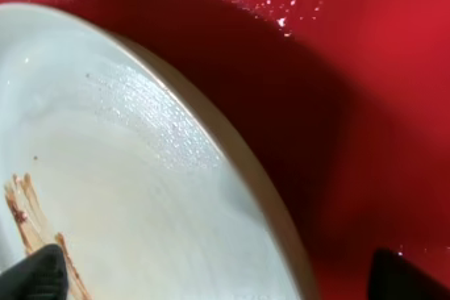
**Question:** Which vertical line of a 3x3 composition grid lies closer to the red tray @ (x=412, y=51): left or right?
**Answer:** Right

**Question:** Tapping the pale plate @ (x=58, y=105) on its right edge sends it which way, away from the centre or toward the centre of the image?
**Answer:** Away from the centre

